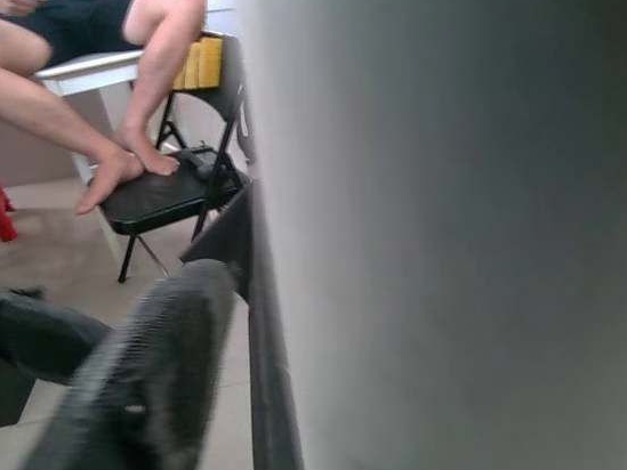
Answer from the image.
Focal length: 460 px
Operator: What is the depth value of the point at x=617, y=161?
Robot: about 46mm
Operator: What is the depth value of the point at x=509, y=370?
Robot: about 63mm
Operator: What is the depth value of the point at x=387, y=153?
Robot: about 48mm
Operator: What is the depth value of the point at x=106, y=201?
Robot: about 1052mm
